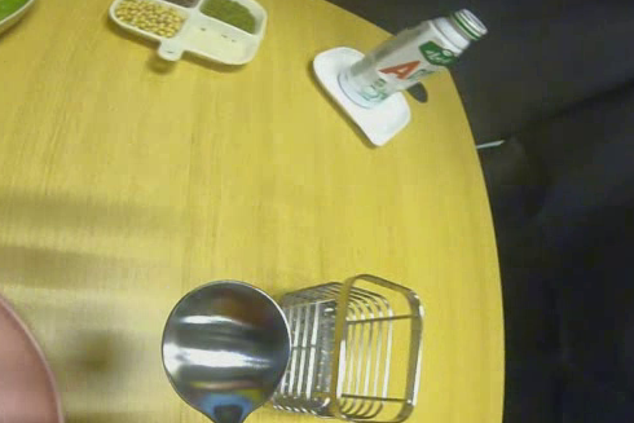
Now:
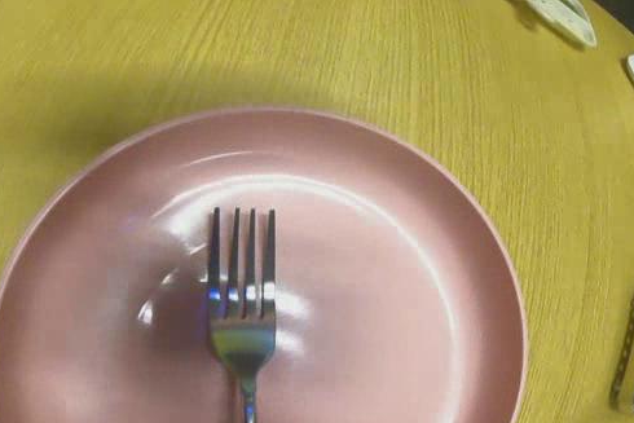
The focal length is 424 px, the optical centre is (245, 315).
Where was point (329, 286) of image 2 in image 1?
out of view
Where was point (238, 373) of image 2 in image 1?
out of view
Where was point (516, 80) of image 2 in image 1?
[120, 132]
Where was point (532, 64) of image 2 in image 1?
[153, 106]
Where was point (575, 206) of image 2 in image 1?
[174, 235]
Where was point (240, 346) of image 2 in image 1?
out of view
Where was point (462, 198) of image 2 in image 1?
out of view
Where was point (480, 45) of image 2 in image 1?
[87, 110]
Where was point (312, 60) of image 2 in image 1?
out of view
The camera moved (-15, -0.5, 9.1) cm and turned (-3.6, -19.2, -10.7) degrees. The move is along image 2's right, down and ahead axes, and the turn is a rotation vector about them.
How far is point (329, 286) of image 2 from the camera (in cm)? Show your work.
In image 1: out of view, so can't triangulate
Depth by eye ≈ 16.5 cm
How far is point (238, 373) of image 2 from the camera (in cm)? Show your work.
In image 1: out of view, so can't triangulate
Depth by eye ≈ 15.2 cm
